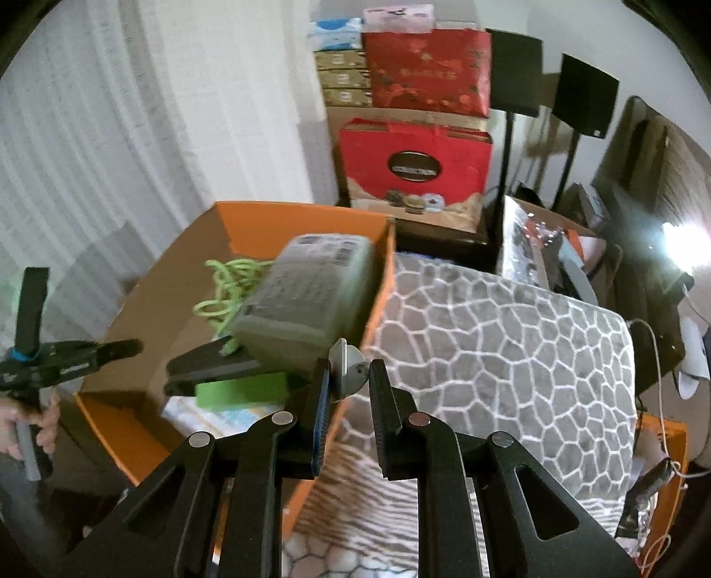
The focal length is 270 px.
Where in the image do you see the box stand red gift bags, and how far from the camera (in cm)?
(417, 169), 53.2 cm

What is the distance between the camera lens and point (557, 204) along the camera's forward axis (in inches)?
28.18

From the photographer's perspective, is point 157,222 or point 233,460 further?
point 157,222

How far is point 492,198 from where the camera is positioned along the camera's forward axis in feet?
3.12

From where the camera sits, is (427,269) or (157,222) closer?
(427,269)

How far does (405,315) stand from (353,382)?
17.6 cm

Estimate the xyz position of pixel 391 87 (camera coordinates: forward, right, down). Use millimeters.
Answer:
(482, 93, -466)

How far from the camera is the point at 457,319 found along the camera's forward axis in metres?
0.27

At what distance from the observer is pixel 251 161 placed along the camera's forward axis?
41.1cm

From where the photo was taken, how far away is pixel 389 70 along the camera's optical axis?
1.476ft

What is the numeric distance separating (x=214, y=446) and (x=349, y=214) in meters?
0.23

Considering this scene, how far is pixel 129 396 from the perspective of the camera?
22.7 centimetres

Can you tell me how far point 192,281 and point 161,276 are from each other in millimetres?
48

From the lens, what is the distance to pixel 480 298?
0.28 meters

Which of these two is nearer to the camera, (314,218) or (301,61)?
(314,218)

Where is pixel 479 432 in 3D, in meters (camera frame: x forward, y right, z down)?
(0.201, 0.115, 0.123)

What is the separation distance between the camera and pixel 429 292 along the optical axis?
298 mm

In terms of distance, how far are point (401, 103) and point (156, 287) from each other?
59.8 cm
